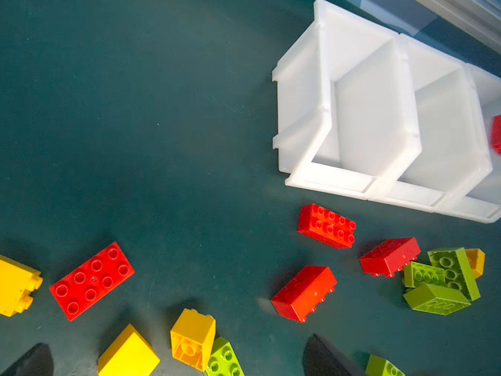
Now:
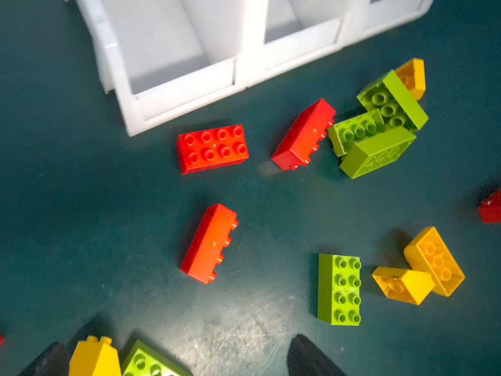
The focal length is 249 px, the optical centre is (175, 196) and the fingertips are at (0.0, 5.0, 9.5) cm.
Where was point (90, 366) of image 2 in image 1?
[203, 331]
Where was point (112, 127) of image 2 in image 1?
[266, 172]
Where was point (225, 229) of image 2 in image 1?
[325, 288]
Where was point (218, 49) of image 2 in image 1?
[357, 165]
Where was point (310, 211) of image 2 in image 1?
[373, 316]
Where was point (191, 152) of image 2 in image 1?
[317, 219]
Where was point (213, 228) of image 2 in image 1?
[318, 282]
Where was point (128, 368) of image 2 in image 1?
[216, 353]
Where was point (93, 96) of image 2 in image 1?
[248, 143]
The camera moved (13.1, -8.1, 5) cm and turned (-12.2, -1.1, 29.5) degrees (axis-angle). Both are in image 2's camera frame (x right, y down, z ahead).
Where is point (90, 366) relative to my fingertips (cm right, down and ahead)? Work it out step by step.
Match in image 1: (203, 331)
Lens distortion: small
Without the rotation = (203, 331) rotated by (12.2, 1.1, -29.5) degrees = (251, 242)
Disparity in x = 251 − 90 = 161 px
Pixels from centre = 251 − 175 = 76 px
Depth = (focal length × move right − pixels from centre × move ahead) / disparity = (249 × 13.1 − 76 × 5) / 161 = (3261.9 − 380) / 161 = 2881.9 / 161 = 17.9 cm
Right of the camera ≈ -6.1 cm
Down from the camera ≈ 11.5 cm
From the fingertips = (right, down, depth) − fingertips = (-6.1, 11.5, 17.9) − (0.0, 5.0, 9.5) = (-6.1, 6.5, 8.4) cm
Is that point where the fingertips would close? no
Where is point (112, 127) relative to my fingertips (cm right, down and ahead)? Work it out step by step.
Match in image 1: (266, 172)
Lens distortion: small
Without the rotation = (266, 172) rotated by (12.2, 1.1, -29.5) degrees = (238, 71)
Disparity in x = 238 − 112 = 126 px
Pixels from centre = 238 − 175 = 63 px
Depth = (focal length × move right − pixels from centre × move ahead) / disparity = (249 × 13.1 − 63 × 5) / 126 = (3261.9 − 315) / 126 = 2946.9 / 126 = 23.4 cm
Right of the camera ≈ -5.9 cm
Down from the camera ≈ -6.0 cm
From the fingertips = (right, down, depth) − fingertips = (-5.9, -6.0, 23.4) − (0.0, 5.0, 9.5) = (-5.9, -11.0, 13.9) cm
Is that point where the fingertips would close? no
